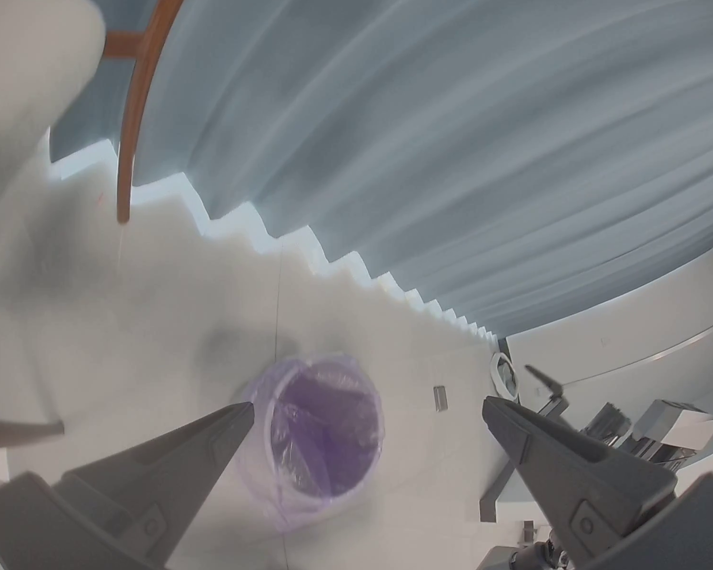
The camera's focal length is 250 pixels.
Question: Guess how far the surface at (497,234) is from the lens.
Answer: 75.0 cm.

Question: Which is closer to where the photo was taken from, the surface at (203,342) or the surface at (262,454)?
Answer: The surface at (262,454).

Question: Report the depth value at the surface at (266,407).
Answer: 28.6 cm.

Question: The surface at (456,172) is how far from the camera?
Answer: 50.3 cm.

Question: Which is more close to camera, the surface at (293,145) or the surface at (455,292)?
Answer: The surface at (293,145).

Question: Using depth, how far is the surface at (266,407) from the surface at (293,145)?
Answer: 50.4 cm.

